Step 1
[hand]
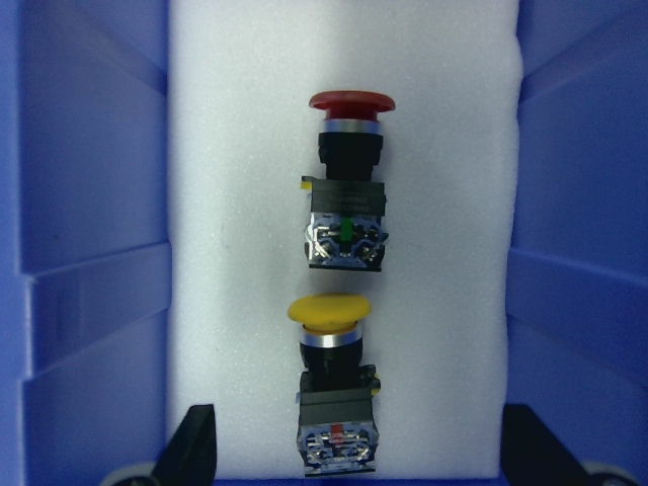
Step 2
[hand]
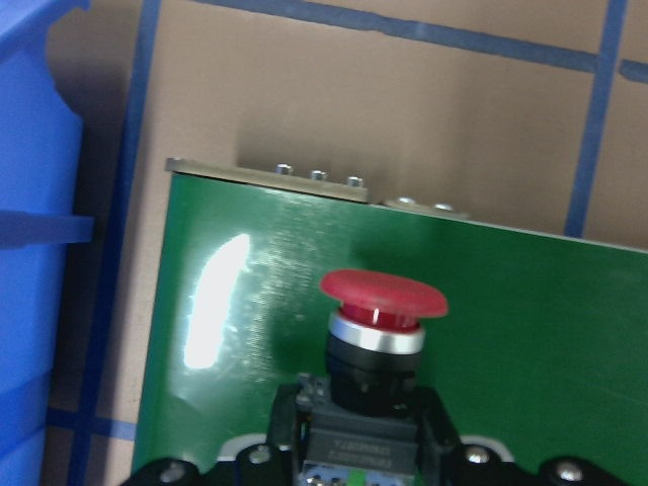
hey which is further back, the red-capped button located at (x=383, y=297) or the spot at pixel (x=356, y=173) the spot at pixel (x=356, y=173)
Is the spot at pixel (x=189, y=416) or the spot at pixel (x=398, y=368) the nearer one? the spot at pixel (x=398, y=368)
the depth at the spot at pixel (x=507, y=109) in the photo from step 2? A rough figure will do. 247 millimeters
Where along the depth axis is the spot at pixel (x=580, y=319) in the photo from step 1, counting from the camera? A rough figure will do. 169 millimeters
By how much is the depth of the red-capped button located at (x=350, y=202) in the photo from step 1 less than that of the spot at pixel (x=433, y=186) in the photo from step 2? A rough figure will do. 46 millimeters
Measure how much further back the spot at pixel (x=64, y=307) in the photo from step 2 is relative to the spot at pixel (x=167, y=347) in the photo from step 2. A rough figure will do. 70 millimeters
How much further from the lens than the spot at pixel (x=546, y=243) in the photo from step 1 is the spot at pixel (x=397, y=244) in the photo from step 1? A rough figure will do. 36 millimeters
